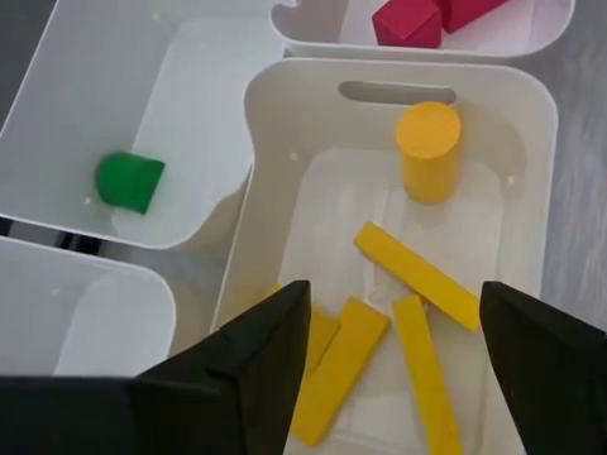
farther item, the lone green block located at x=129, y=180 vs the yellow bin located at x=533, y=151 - the lone green block
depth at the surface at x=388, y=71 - 0.18 m
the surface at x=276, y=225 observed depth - 0.24 m
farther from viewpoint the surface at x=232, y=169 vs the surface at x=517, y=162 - the surface at x=232, y=169
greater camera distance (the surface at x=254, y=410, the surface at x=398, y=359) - the surface at x=398, y=359
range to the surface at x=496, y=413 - 0.20 m
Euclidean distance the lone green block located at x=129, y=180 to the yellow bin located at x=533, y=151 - 0.24 m
